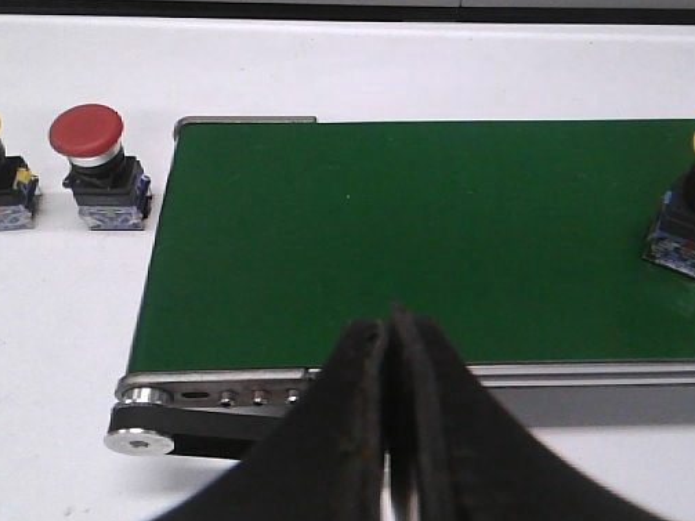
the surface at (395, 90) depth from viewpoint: 49cm
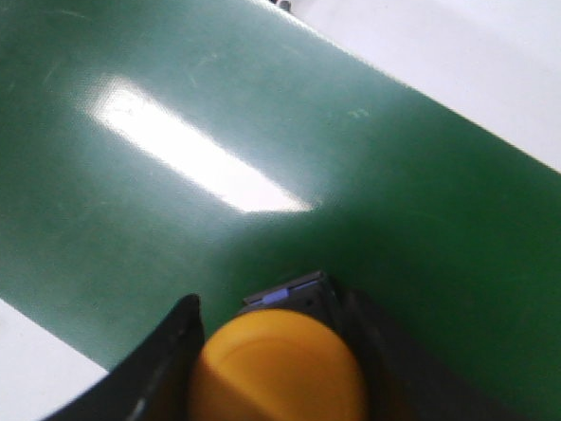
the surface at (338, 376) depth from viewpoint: 9cm
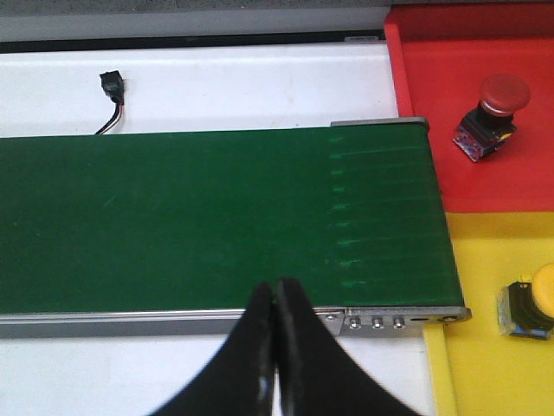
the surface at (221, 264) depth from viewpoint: 30cm
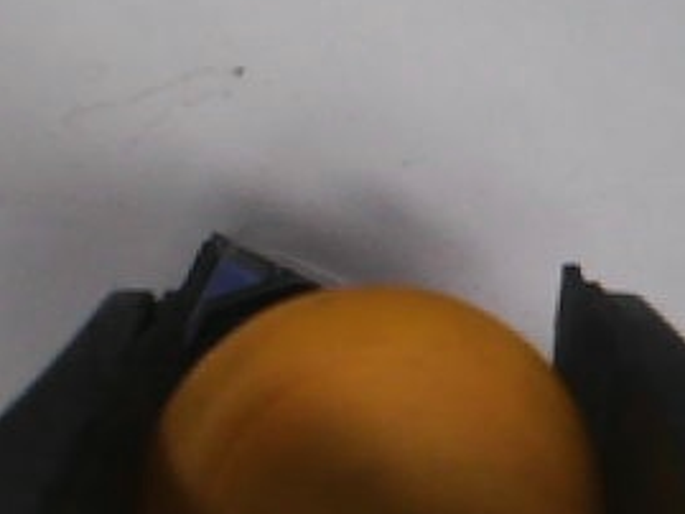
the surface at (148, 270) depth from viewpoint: 17cm
